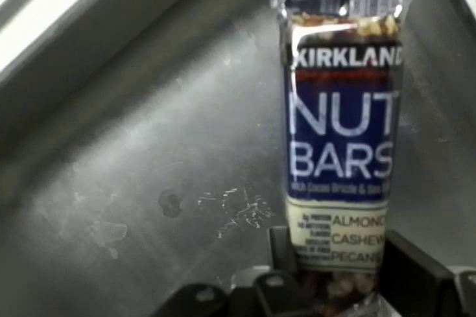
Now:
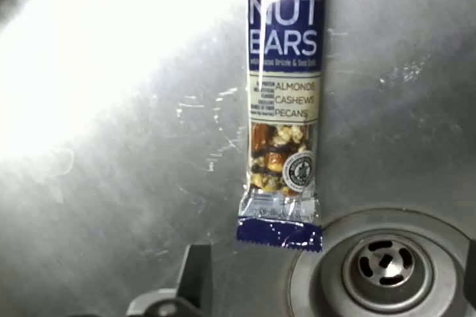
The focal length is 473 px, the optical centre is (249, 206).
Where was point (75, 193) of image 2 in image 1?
[127, 252]
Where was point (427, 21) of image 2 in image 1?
hidden
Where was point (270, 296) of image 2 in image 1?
out of view
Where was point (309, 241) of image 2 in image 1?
hidden
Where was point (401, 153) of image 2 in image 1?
hidden
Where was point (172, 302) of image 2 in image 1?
on the gripper
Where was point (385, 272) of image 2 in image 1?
hidden
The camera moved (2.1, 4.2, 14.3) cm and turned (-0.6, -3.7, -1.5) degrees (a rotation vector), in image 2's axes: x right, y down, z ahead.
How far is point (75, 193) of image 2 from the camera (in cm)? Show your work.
Same point in image 1: (127, 252)
Lens distortion: small
Corrected for the turn = (127, 252) rotated by (0.6, 3.7, 1.5) degrees = (158, 244)
Parallax in x = 158 - 75 = 83 px
Pixels from centre = 158 - 249 = -91 px
Depth = (focal length * move right - pixels from centre * move ahead) / parallax = (473 * 2.1 - (-91) * 14.3) / 83 = (993.3 - (-1301.3)) / 83 = 2294.6 / 83 = 27.6 cm
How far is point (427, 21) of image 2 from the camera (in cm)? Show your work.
Same point in image 1: hidden, so can't triangulate
Depth by eye ~ 21.1 cm
